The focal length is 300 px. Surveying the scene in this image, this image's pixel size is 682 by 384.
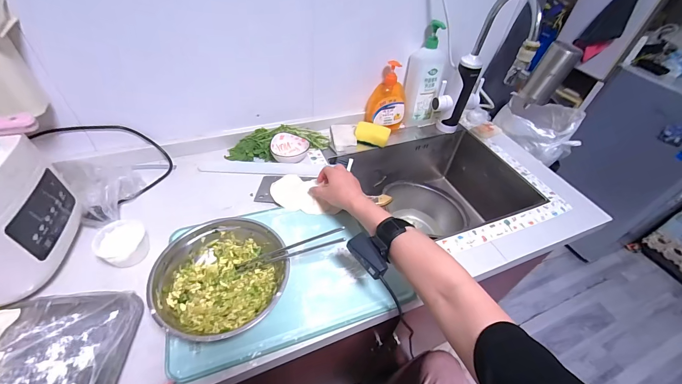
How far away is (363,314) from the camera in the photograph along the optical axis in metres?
0.480

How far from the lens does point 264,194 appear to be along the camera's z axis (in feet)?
2.115

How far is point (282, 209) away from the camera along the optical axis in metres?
0.613

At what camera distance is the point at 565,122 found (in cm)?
82.2

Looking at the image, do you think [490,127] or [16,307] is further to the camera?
[490,127]

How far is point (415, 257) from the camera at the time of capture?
1.336 feet

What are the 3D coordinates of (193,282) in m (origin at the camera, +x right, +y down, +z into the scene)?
(-0.231, 0.143, 0.466)

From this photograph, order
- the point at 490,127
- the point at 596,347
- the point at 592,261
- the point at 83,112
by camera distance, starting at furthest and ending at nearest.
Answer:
the point at 592,261 > the point at 596,347 > the point at 490,127 > the point at 83,112

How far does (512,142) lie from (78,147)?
1.059 metres

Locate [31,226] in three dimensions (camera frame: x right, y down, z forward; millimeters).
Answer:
(-447, 50, 429)

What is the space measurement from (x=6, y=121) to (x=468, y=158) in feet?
3.173

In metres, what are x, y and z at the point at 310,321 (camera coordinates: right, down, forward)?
(-0.047, 0.202, 0.464)

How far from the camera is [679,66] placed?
1039 millimetres

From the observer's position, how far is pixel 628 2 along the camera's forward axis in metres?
1.009

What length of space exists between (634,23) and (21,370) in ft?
5.693

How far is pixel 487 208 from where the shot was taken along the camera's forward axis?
87.2 cm

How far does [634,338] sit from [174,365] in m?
1.732

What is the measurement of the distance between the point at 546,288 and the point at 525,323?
220 mm

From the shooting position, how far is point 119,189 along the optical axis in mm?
578

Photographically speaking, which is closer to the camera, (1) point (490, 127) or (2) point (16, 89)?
(2) point (16, 89)

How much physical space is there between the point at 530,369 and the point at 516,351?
1.7 centimetres

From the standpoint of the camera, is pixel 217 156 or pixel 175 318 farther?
pixel 217 156

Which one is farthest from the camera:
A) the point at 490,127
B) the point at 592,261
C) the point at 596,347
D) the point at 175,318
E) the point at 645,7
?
the point at 592,261
